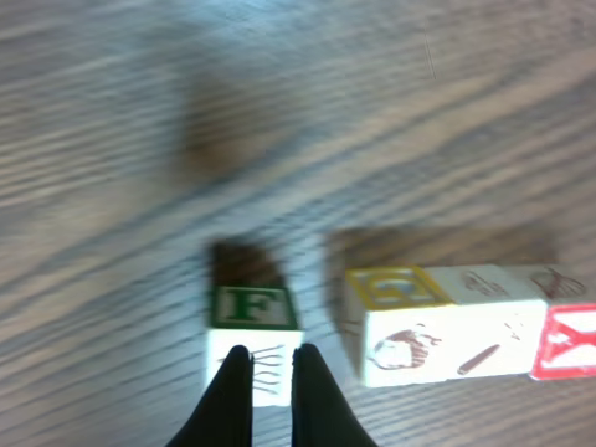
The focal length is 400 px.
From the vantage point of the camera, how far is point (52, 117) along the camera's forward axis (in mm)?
118

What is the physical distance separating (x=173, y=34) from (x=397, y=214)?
0.315ft

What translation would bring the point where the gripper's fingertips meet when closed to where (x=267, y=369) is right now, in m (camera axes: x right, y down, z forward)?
(-0.001, 0.012, 0.032)

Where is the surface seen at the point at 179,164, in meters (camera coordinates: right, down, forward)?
(-0.039, -0.019, 0.130)

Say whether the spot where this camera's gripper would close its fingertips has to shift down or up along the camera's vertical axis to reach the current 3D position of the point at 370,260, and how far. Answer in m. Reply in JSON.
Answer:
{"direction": "up", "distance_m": 0.020}

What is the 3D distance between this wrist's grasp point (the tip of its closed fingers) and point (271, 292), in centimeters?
5.2

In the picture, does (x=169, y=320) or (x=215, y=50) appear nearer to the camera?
(x=215, y=50)

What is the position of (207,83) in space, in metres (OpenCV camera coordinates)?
(-0.028, -0.043, 0.123)

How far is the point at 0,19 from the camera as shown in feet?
0.353

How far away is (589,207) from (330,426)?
152 mm

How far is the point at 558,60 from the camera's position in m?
0.140

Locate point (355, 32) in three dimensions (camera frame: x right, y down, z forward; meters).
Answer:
(0.018, -0.059, 0.126)

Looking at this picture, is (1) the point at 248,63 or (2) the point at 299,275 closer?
(1) the point at 248,63

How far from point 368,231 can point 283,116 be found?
0.052 meters

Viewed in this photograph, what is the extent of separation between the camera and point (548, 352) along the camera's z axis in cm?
14.4

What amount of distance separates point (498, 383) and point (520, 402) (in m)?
0.019

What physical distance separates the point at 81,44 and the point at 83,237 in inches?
2.43

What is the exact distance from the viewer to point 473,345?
138 millimetres

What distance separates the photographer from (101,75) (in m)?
0.117

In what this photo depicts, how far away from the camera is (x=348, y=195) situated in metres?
0.144

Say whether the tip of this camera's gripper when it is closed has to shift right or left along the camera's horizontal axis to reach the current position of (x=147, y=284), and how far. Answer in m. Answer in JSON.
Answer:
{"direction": "left", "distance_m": 0.047}

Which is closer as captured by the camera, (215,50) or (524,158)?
(215,50)

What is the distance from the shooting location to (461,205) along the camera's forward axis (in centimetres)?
15.3

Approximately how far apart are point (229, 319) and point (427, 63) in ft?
0.341

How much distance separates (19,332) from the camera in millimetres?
140
